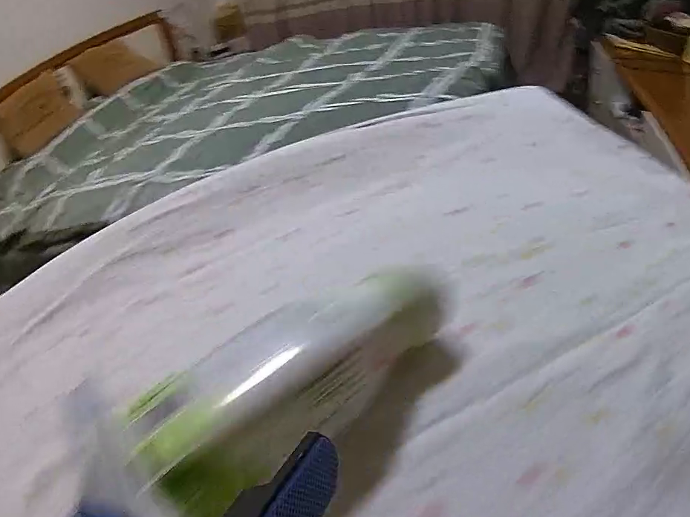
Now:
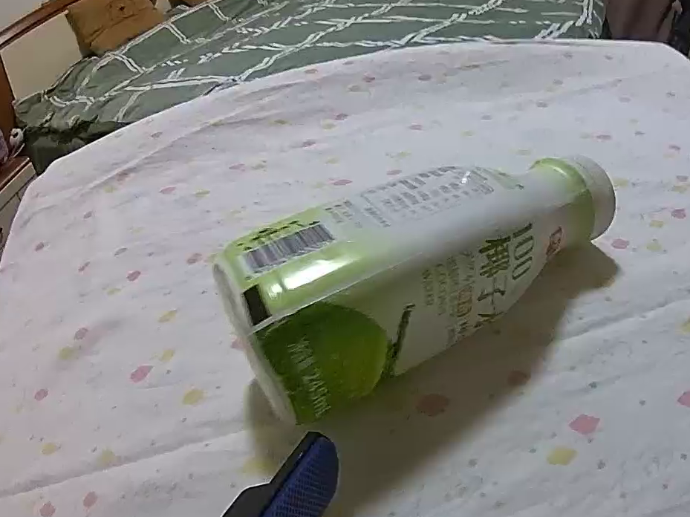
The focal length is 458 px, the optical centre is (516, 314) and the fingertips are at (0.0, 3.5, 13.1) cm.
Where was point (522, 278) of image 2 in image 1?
[356, 397]
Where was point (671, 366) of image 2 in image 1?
[511, 448]
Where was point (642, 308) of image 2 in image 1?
[485, 393]
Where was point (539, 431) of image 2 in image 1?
out of view
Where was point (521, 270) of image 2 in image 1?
[353, 390]
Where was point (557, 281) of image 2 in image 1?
[403, 383]
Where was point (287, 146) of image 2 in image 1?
[177, 276]
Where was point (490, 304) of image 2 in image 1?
[330, 426]
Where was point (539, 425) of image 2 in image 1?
out of view
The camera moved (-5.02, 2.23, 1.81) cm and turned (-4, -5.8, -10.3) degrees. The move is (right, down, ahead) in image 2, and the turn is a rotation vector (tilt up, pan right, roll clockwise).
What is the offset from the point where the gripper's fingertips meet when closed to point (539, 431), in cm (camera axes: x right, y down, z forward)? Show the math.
Same point in image 1: out of view, so can't triangulate
Depth ≈ 14.2 cm
Right of the camera = (x - centre x) * depth / focal length = (539 - 516) * 14.2 / 458 = 0.7 cm
Down from the camera = (y - centre y) * depth / focal length = (431 - 314) * 14.2 / 458 = 3.6 cm
Offset = (right, down, depth) - fingertips = (0.7, 3.6, 14.2) - (0.0, 3.5, 13.1) = (0.7, 0.1, 1.1) cm
Between the fingers? maybe
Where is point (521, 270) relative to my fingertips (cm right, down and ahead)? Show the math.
Same point in image 1: (353, 390)
Lens distortion: too large to triangulate
Depth ≈ 15.2 cm
Right of the camera = (x - centre x) * depth / focal length = (521 - 516) * 15.2 / 458 = 0.2 cm
Down from the camera = (y - centre y) * depth / focal length = (270 - 314) * 15.2 / 458 = -1.5 cm
Offset = (right, down, depth) - fingertips = (0.2, -1.5, 15.2) - (0.0, 3.5, 13.1) = (0.2, -5.0, 2.1) cm
Between the fingers? no
